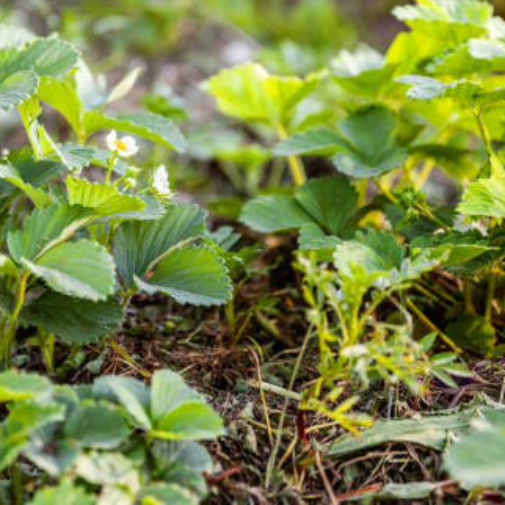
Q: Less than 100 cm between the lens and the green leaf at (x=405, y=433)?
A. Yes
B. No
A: A.
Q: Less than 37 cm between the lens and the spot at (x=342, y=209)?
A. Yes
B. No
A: B.
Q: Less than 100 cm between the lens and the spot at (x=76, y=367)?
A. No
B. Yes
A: B.
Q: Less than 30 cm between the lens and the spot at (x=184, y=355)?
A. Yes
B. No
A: B.
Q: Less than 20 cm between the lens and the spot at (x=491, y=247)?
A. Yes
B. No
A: B.
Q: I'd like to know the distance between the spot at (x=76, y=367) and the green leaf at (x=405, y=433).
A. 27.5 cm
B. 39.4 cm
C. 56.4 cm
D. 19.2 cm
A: D.
